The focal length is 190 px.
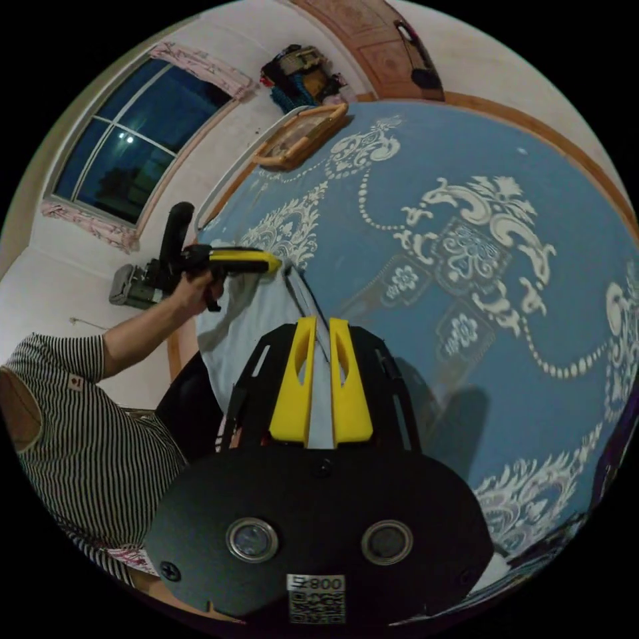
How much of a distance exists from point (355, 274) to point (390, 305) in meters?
0.107

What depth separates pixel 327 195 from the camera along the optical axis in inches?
19.80

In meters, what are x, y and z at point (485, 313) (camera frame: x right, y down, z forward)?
(0.273, -0.022, 0.245)

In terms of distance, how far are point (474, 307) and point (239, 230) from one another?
902mm

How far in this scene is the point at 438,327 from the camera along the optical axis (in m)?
0.287

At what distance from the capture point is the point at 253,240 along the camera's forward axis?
25.68 inches

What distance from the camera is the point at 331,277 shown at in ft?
1.413

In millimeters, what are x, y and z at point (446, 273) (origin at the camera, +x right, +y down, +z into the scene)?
(226, -97, 293)

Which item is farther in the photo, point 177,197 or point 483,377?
point 177,197

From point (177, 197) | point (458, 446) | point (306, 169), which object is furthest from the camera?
point (177, 197)

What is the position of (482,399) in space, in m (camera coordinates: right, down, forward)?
(0.256, 0.117, 0.223)

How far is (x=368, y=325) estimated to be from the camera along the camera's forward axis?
0.359 m

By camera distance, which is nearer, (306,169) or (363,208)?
(363,208)

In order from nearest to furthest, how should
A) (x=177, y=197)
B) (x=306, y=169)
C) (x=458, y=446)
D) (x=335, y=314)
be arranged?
(x=458, y=446), (x=335, y=314), (x=306, y=169), (x=177, y=197)

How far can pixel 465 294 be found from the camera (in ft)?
0.884

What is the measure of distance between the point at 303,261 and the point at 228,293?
0.243 metres

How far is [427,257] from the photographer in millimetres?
317

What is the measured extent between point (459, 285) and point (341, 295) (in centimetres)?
24.1

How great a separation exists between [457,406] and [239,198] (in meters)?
1.290

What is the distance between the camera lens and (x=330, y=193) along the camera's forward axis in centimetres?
49.7

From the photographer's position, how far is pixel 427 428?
0.260m

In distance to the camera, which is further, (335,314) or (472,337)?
(335,314)

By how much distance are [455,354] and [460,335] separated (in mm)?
33
